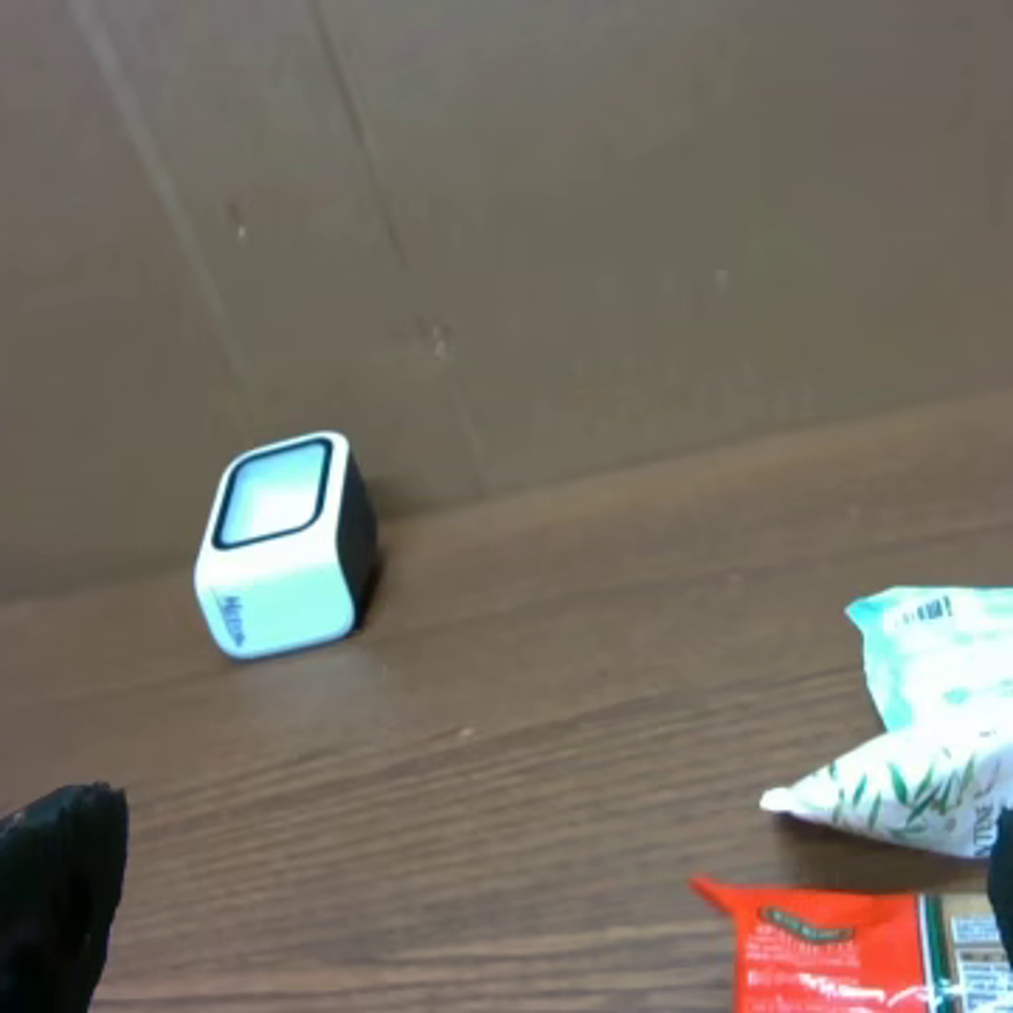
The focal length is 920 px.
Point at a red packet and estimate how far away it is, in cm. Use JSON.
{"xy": [828, 944], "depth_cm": 22.7}
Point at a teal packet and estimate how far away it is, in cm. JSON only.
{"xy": [966, 645], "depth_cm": 33.9}
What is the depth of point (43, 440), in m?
0.697
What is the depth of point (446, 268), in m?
0.603
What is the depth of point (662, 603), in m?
0.476
